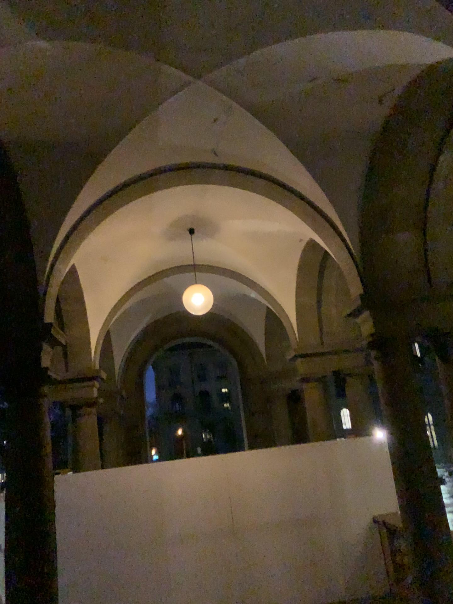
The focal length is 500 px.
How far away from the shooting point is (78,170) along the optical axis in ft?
15.4

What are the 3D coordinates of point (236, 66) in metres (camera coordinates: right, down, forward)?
(0.08, -1.81, 3.97)

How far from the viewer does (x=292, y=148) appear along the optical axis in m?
4.99

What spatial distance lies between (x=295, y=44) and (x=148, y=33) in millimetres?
1069

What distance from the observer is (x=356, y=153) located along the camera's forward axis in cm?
485

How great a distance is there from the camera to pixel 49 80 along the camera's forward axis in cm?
364

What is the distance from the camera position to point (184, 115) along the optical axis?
452 centimetres

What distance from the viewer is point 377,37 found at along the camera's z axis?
346cm

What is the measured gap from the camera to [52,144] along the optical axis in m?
4.28

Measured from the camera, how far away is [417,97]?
13.5 ft

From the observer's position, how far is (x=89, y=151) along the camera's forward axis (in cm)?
460

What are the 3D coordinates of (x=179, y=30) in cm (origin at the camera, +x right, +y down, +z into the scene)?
(-33, -188, 356)

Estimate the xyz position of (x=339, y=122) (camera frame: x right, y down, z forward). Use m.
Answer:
(1.03, -1.55, 4.52)

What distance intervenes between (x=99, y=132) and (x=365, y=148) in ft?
8.08
